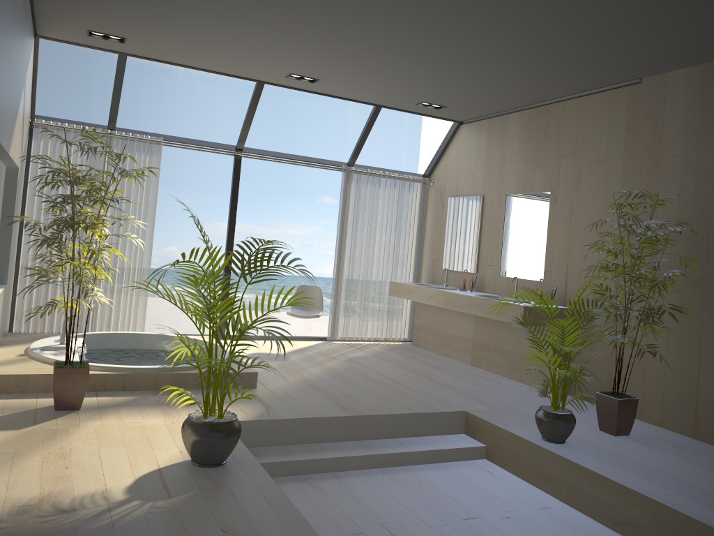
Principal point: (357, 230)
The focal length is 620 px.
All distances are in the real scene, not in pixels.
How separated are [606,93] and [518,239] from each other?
165 cm

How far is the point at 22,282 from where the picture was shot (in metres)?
5.89

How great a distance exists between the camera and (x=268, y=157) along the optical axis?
272 inches

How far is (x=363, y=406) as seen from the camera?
4509mm

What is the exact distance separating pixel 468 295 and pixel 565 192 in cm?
135

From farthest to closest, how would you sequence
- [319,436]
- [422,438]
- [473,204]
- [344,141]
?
[344,141] > [473,204] > [422,438] > [319,436]

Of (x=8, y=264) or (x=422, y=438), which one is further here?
(x=8, y=264)

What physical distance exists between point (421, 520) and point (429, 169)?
5.17m

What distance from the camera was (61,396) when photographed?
3752 mm

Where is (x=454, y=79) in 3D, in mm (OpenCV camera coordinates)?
(890, -1381, 5649)

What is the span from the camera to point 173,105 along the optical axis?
1654 centimetres

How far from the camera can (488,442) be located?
4377mm

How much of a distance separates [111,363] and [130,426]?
164cm

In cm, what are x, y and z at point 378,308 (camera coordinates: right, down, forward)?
(27, 94, 755)

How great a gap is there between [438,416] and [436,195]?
3.72 meters

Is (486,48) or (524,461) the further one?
(486,48)

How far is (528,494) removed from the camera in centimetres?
380

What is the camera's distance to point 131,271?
6.34 m

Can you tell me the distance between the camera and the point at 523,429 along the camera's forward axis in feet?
14.0

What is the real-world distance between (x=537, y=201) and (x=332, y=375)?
8.62 feet

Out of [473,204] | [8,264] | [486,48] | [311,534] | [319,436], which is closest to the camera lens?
[311,534]

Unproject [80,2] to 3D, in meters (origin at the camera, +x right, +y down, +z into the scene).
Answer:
(-2.02, -1.67, 4.51)

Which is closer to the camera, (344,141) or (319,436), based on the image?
(319,436)
